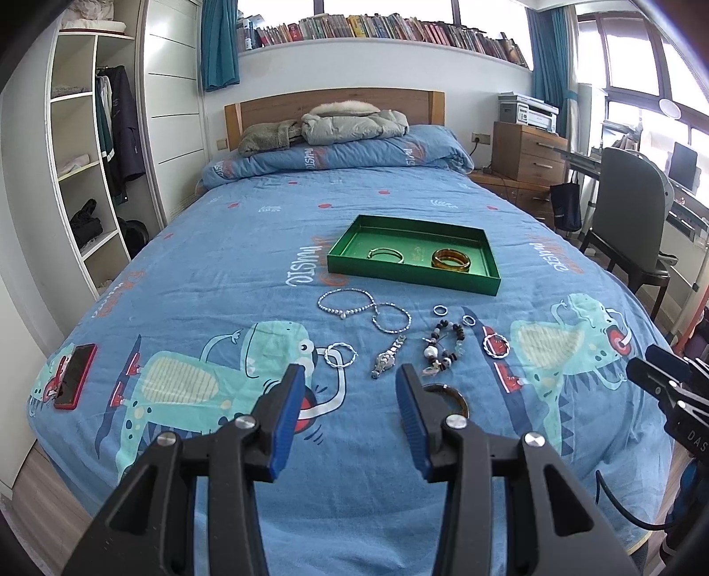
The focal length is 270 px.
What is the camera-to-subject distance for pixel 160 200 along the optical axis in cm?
120.8

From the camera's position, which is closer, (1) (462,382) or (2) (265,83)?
(1) (462,382)

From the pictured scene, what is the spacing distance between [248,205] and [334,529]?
0.945m

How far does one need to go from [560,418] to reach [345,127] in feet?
4.882

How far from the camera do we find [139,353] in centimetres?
34.9

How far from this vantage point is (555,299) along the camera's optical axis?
0.397 m

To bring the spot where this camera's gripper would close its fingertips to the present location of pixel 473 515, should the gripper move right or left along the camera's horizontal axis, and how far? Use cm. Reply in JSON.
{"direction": "right", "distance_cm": 2.8}

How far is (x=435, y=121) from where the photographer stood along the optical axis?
157.8cm

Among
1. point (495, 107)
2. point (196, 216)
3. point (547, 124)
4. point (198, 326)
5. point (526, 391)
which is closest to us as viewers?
point (526, 391)

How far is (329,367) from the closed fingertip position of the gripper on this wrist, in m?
0.207

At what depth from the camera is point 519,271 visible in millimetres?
474

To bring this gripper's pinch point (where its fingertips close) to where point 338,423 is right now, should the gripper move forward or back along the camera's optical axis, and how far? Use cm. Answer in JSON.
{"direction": "forward", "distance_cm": 14.0}

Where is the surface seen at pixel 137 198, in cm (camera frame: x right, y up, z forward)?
(-126.5, 59.3, 115.8)

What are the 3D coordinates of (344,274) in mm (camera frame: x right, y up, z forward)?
(-11, 43, 477)

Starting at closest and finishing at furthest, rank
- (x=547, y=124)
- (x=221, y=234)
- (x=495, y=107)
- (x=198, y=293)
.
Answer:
1. (x=198, y=293)
2. (x=221, y=234)
3. (x=547, y=124)
4. (x=495, y=107)

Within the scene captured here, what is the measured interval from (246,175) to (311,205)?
30.50 inches

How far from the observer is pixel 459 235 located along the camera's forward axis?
582mm

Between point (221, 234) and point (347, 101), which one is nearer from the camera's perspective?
point (221, 234)

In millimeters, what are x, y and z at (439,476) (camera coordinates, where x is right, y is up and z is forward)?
(26, -52, 64)

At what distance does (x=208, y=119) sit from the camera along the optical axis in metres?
1.526

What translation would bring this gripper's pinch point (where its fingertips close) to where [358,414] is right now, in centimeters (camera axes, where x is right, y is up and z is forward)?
(0.8, -9.2, 14.7)

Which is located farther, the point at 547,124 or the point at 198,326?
the point at 547,124

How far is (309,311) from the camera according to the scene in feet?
1.334

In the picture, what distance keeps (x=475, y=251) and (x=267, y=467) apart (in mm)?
580

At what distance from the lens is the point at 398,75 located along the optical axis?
1.422 meters

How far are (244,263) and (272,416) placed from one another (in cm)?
50.7
